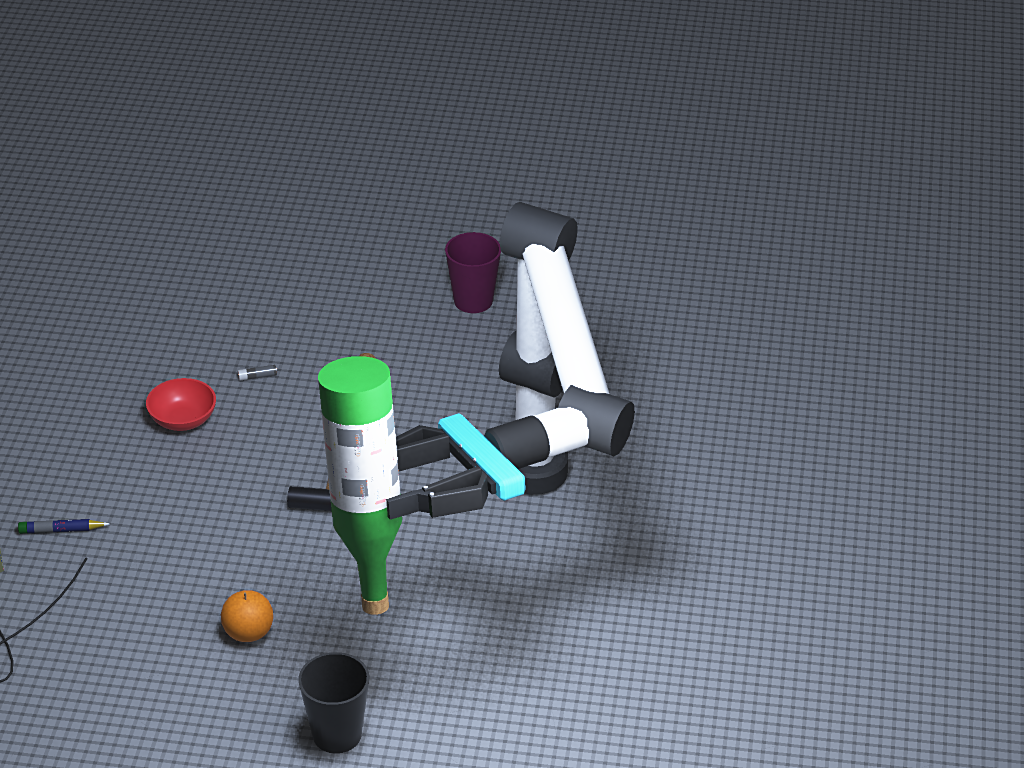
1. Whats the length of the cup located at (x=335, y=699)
0.4 feet.
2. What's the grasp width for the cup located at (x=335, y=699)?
0.2 feet.
